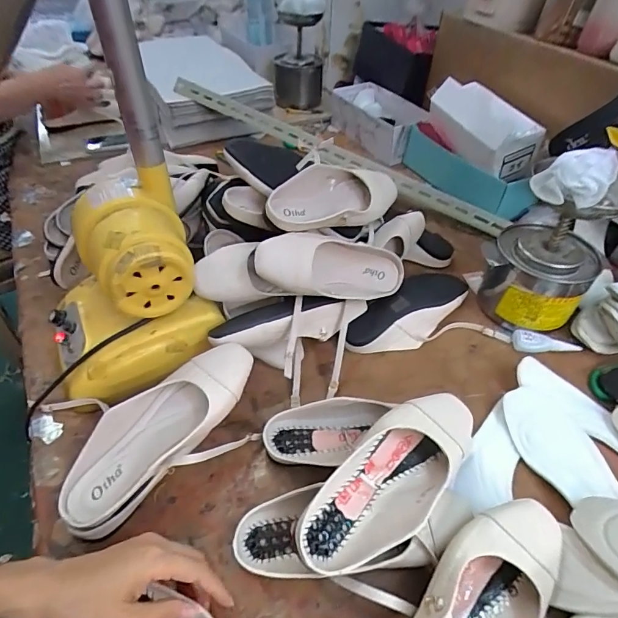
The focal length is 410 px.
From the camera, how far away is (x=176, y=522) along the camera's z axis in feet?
1.42

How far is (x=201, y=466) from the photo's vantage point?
1.528ft

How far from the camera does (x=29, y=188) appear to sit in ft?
2.88

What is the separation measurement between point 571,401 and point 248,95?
0.94 m

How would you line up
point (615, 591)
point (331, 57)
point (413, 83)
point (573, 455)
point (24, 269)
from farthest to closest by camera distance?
point (331, 57) > point (413, 83) > point (24, 269) > point (573, 455) > point (615, 591)

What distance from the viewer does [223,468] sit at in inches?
18.39

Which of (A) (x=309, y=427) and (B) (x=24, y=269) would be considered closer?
(A) (x=309, y=427)

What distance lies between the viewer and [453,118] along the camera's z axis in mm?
811

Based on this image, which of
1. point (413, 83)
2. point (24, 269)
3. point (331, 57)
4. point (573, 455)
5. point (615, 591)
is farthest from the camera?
point (331, 57)

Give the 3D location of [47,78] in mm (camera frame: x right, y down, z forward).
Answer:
(-648, -571, 1022)

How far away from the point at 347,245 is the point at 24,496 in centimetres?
116.1

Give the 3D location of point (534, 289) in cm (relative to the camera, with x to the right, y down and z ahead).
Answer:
(30.8, -2.6, 56.5)

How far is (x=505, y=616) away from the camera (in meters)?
0.36

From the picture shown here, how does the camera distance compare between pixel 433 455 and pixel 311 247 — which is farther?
pixel 311 247

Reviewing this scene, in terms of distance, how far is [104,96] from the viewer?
1050mm

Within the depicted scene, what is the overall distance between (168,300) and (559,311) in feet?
1.72

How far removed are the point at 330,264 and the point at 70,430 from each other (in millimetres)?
390

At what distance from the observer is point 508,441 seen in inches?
19.62

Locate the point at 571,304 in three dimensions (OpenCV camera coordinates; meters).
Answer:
(0.361, -0.006, 0.569)

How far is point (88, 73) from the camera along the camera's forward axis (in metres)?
0.99

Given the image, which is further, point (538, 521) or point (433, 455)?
point (433, 455)

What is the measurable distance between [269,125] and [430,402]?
72.4 cm

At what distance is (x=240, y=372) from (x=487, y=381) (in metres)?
0.34
